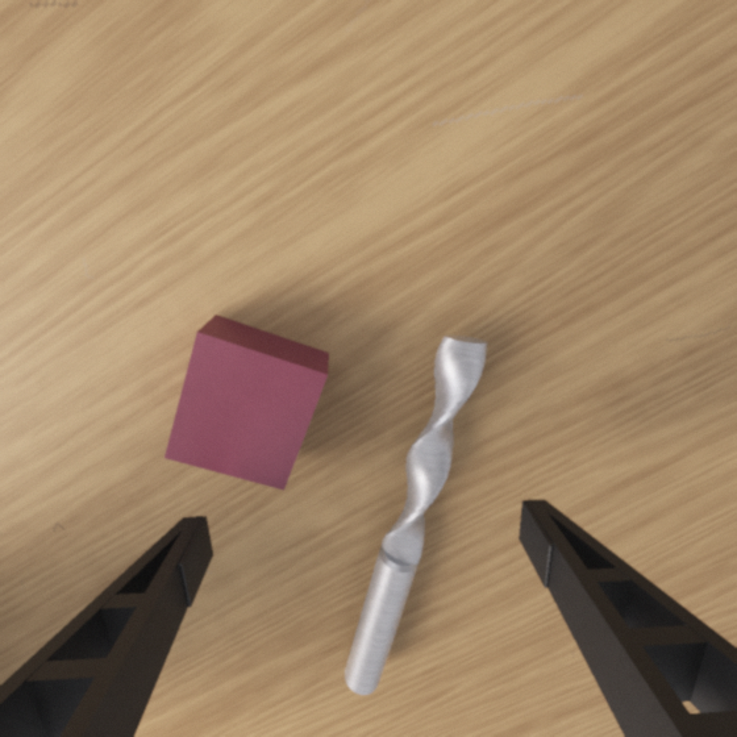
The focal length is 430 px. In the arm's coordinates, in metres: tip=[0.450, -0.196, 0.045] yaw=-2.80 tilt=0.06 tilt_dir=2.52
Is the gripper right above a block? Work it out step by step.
Block: pixel (246, 402)
Going straight down, the gripper lands at: (360, 468)
Error right in the picture ≈ -0.025 m
Error up in the picture ≈ 0.030 m
Picture right, in the arm's axes = (cos(yaw), sin(yaw)) = (cos(-2.80), sin(-2.80)) = (-0.942, -0.335)
Picture up, in the arm's axes = (-sin(yaw), cos(yaw)) = (0.335, -0.942)
Move = error right * picture right + error up * picture up = -0.025 * (-0.942, -0.335) + 0.030 * (0.335, -0.942) = (0.034, -0.020) m
Goal = tip + move = (0.450, -0.196) + (0.034, -0.020) = (0.484, -0.216) m
Length of the move = sqrt(0.034^2 + (-0.020)^2) = 0.039 m
Lined up (within 0.02 m)? 0.039 >= 0.02, so no
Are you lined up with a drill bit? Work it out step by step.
Drill bit: pixel (409, 529)
Going straight down, the gripper lands at: (360, 468)
Error right in the picture ≈ 0.012 m
Error up in the picture ≈ -0.014 m
Picture right, in the arm's axes = (cos(yaw), sin(yaw)) = (cos(-2.80), sin(-2.80)) = (-0.942, -0.335)
Picture up, in the arm's axes = (-sin(yaw), cos(yaw)) = (0.335, -0.942)
Move = error right * picture right + error up * picture up = 0.012 * (-0.942, -0.335) + (-0.014) * (0.335, -0.942) = (-0.016, 0.009) m
Goal = tip + move = (0.450, -0.196) + (-0.016, 0.009) = (0.434, -0.187) m
Length of the move = sqrt((-0.016)^2 + 0.009^2) = 0.018 m
Lined up (within 0.02 m)? 0.018 < 0.02, so yes
